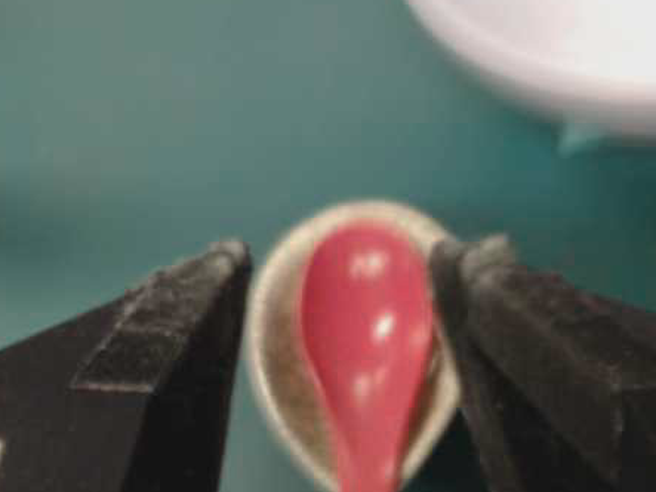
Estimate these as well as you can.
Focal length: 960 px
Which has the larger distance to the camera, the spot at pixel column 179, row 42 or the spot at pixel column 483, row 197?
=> spot at pixel column 179, row 42
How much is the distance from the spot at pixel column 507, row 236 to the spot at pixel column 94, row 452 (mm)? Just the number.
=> 248
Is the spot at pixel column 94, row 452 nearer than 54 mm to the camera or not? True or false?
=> False.
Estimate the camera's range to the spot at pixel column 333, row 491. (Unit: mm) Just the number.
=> 253
